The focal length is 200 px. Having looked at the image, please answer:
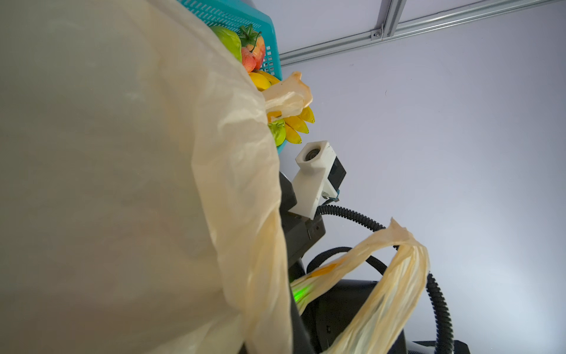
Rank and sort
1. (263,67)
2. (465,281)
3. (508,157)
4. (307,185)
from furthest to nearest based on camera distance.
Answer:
(465,281)
(508,157)
(263,67)
(307,185)

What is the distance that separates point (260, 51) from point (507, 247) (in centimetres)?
82.6

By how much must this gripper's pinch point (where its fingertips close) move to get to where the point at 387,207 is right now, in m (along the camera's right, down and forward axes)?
(0.365, 0.053, 0.566)

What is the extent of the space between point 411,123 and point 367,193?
24.4cm

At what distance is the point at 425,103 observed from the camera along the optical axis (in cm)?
59.8

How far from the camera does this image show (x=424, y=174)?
0.616m

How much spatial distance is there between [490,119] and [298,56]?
0.593 m

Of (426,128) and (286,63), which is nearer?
(426,128)

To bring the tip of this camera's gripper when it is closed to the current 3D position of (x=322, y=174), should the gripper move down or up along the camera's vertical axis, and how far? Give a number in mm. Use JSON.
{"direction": "up", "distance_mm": 51}

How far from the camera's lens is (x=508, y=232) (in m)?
0.559

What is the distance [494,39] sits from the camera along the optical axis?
0.532 m

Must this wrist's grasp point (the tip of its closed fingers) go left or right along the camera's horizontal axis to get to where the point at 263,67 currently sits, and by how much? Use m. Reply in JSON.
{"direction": "left", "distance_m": 0.035}

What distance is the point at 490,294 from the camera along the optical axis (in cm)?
58.9

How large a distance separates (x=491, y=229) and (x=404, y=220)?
0.716 feet

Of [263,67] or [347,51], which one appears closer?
[263,67]

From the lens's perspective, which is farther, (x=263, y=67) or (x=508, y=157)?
(x=508, y=157)

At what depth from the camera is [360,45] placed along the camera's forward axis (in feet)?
2.070

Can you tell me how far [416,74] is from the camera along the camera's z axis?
59.7cm

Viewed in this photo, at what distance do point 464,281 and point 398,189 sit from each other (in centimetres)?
31.9

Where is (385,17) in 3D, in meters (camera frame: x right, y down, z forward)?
(0.293, -0.398, 0.539)

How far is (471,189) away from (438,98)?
0.878 ft

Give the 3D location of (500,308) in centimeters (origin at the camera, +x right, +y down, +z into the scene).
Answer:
(65.5, 36.9, 58.4)

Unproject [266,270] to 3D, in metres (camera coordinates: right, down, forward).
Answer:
(-0.004, 0.030, 0.067)

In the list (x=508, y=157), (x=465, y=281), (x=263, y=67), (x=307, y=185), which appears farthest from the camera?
(x=465, y=281)

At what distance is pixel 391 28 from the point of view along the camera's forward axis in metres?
0.558

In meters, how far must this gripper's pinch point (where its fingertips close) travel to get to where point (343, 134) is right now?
0.656

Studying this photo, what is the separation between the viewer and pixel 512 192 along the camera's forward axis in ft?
1.796
